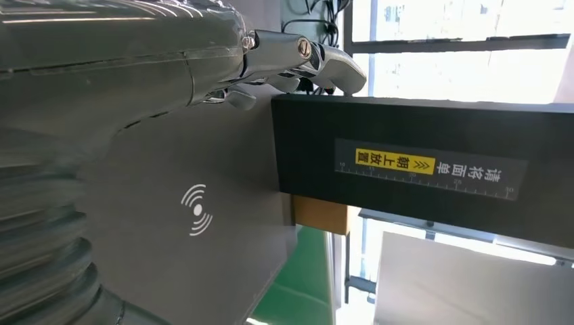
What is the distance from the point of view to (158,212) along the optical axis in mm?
249

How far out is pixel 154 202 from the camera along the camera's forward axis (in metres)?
0.245
